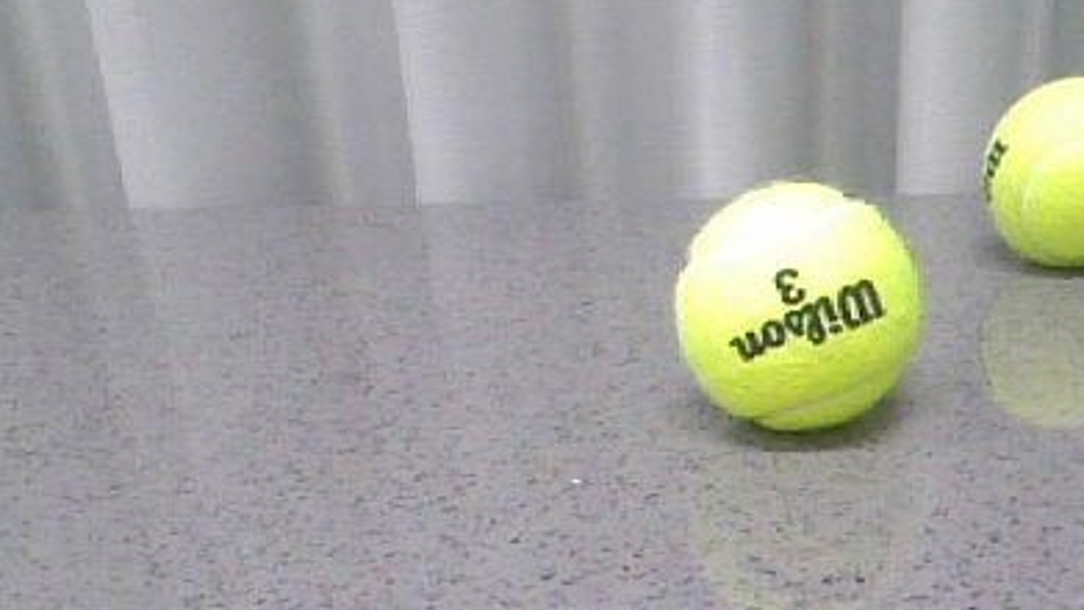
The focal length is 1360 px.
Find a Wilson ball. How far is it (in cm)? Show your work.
Position in the image: (802, 306)
Opposite edges: (798, 184), (798, 431)
Size in pixels = 431 - 184 = 247 px
True size ≈ 6.8 cm
Depth = focal length · true size / size in pixels = 1360 · 6.8 / 247 = 37.4 cm
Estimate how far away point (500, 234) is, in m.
0.61
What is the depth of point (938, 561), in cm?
31.8
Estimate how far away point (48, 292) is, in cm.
55.6
